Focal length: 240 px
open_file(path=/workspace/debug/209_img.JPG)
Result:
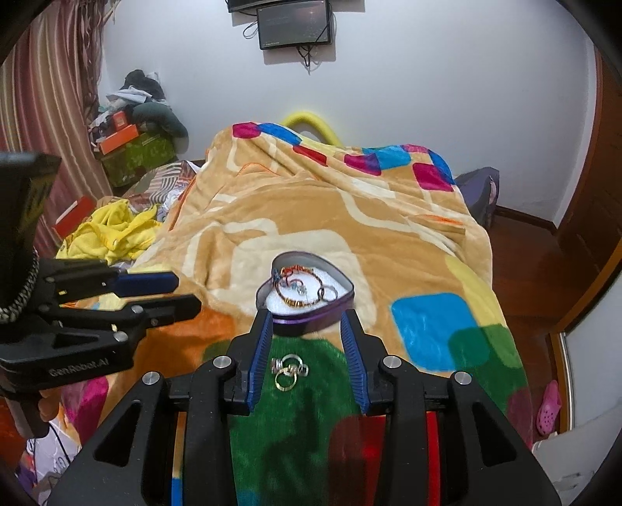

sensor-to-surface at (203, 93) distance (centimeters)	123.1
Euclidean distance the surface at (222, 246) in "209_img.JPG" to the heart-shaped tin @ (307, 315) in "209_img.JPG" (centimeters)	18.2
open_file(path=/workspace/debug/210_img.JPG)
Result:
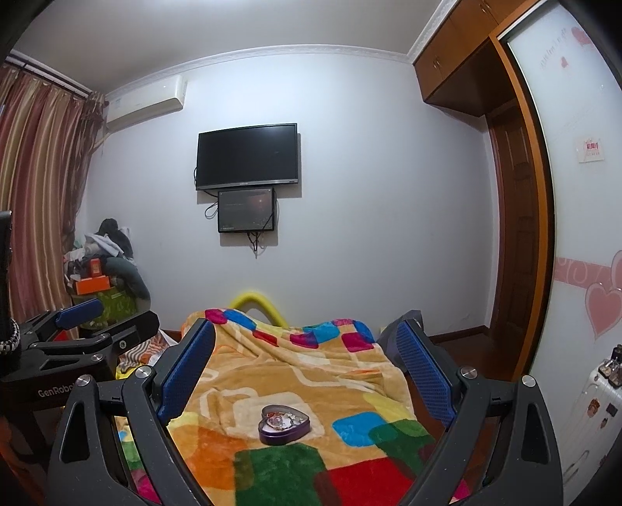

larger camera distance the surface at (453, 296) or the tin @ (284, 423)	surface at (453, 296)
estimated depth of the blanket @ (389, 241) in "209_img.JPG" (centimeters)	33.0
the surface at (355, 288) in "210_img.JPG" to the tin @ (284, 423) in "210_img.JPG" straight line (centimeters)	135.3
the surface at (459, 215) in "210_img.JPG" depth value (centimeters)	161.9
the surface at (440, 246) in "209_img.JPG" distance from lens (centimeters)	34.8
